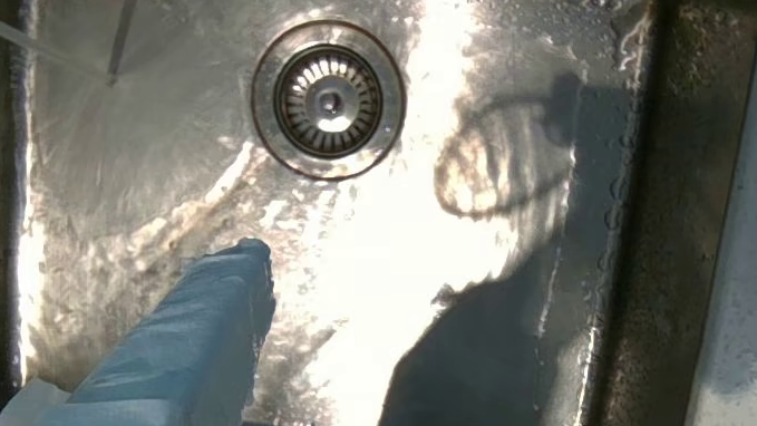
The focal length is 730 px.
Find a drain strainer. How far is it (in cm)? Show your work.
Pixel: (324, 78)
Endpoints: (327, 22), (327, 177)
Size in pixels = 177 - 22 = 155 px
True size ~ 11.5 cm
Distance = focal length * true size / size in pixels = 730 * 11.5 / 155 = 54.2 cm
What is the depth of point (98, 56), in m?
0.552
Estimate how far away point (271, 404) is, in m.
0.584
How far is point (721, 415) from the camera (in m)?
0.347
